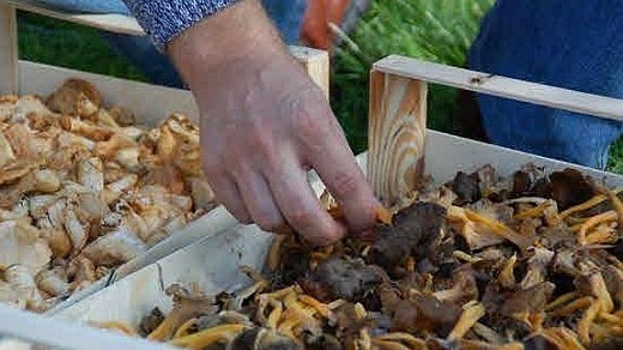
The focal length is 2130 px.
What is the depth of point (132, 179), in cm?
193.2
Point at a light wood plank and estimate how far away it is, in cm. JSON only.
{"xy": [395, 136], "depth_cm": 187.3}
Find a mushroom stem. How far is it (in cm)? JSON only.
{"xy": [501, 230], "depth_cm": 168.6}
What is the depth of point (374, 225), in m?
1.636
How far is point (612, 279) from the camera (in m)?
1.593
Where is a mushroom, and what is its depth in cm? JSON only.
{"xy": [183, 314], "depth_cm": 157.7}
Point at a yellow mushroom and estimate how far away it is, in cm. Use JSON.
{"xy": [588, 320], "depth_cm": 153.6}
